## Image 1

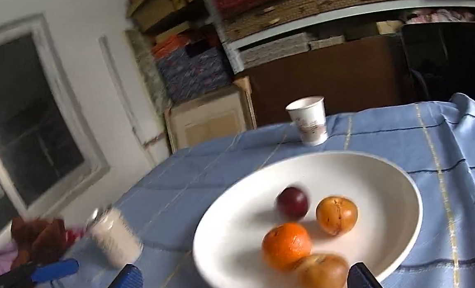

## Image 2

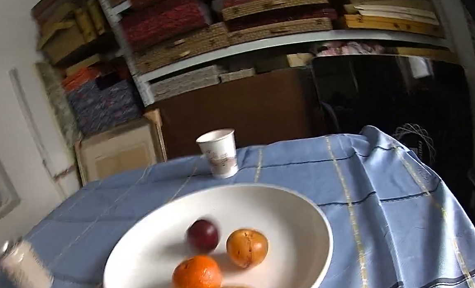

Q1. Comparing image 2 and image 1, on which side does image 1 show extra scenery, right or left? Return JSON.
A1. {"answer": "left"}

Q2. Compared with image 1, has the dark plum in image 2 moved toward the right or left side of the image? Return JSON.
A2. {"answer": "left"}

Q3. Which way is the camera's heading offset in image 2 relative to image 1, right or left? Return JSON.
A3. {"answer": "right"}

